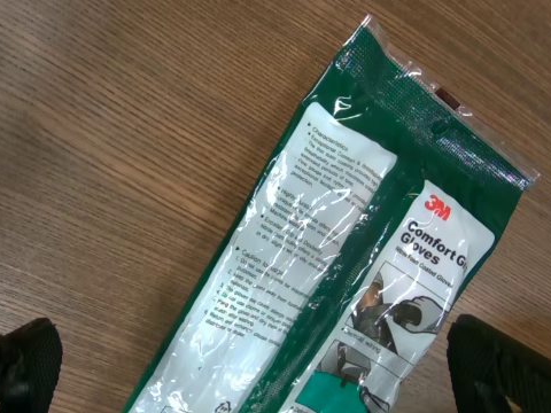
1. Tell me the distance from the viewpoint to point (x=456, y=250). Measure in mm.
204 mm
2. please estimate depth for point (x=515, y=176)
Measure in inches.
8.7 in
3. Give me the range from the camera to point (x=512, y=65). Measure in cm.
22.0 cm
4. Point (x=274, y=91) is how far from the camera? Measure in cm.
18.5 cm
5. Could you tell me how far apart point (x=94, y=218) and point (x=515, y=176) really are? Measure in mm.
229 mm
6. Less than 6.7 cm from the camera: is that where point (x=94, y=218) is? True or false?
false
